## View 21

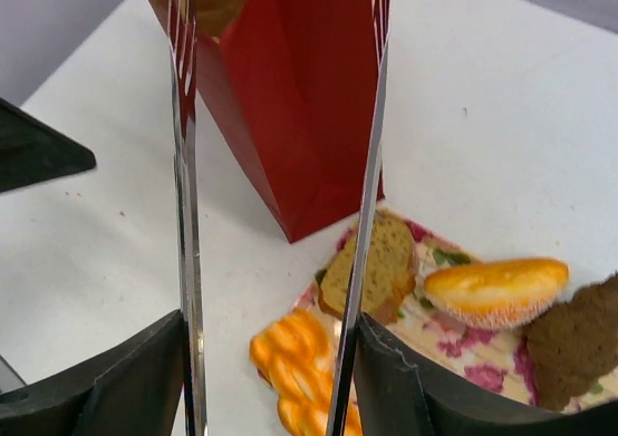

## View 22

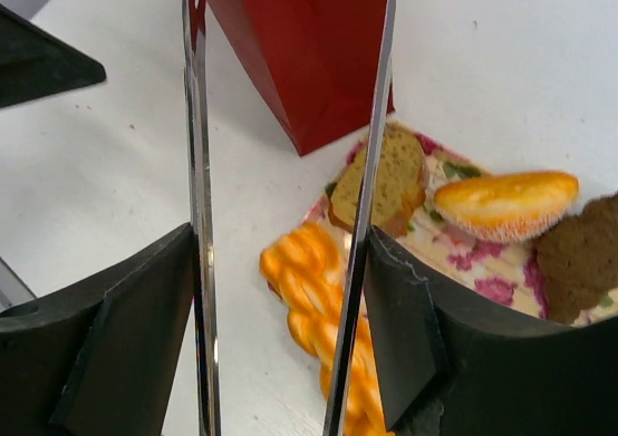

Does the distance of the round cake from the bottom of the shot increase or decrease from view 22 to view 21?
decrease
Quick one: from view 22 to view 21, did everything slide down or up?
down
